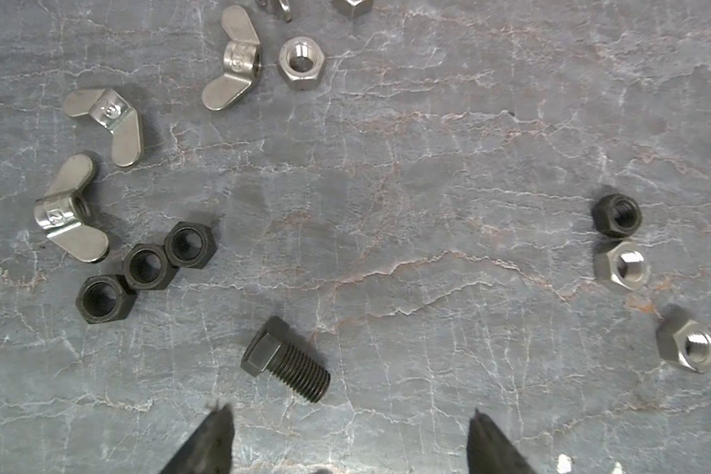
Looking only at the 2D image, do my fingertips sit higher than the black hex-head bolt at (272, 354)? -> No.
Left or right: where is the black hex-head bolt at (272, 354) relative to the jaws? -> Left.
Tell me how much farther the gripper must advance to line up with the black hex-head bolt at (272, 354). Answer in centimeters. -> 6.2 centimeters.
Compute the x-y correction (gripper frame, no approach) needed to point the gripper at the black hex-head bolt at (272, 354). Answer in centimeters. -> Left: 3.3 centimeters, then down: 3.8 centimeters.
